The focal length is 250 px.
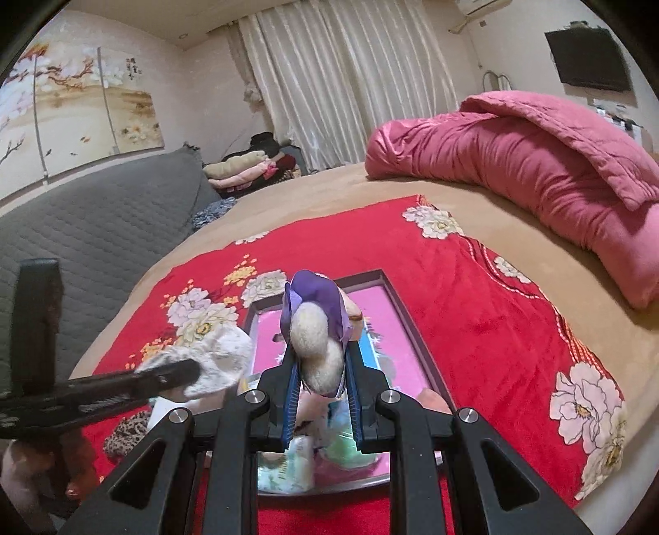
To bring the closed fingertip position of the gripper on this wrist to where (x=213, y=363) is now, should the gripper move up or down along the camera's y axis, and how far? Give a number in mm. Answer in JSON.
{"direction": "down", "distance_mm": 27}

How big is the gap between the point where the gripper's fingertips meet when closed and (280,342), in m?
0.241

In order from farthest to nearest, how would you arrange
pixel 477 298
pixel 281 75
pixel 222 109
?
1. pixel 222 109
2. pixel 281 75
3. pixel 477 298

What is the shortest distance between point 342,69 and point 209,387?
3.050m

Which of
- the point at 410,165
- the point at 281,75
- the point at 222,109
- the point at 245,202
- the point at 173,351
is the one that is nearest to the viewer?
the point at 173,351

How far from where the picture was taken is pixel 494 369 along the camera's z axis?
0.717 ft

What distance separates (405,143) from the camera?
2.960 feet

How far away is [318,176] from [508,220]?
1284 mm

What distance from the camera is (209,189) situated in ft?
5.625

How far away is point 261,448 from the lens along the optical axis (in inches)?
2.49

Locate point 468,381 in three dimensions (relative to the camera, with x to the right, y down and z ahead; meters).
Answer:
(0.150, 0.104, 0.221)

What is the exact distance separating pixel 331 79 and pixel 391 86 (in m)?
0.675

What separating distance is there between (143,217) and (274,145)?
1720mm

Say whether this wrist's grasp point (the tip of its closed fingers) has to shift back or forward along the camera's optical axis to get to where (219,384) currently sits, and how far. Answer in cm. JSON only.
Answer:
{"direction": "forward", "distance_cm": 3.5}

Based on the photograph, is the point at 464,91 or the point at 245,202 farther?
the point at 464,91

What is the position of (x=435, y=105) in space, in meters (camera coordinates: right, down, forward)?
(1.294, -2.065, 2.251)

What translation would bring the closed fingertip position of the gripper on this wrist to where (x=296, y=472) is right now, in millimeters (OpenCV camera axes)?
(-25, 123, 38)

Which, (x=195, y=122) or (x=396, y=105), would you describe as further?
(x=396, y=105)

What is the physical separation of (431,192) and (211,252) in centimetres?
75.4

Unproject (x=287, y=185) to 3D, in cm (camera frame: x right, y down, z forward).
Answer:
(-25.1, -63.8, 158.7)

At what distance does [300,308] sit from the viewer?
0.352 ft

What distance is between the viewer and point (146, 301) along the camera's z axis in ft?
2.116

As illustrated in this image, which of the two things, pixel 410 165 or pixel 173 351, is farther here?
pixel 410 165

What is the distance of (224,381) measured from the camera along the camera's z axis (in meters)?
0.169

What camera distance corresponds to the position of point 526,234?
41.5 centimetres

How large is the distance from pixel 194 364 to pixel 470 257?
0.434m

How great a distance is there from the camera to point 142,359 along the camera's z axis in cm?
40.4
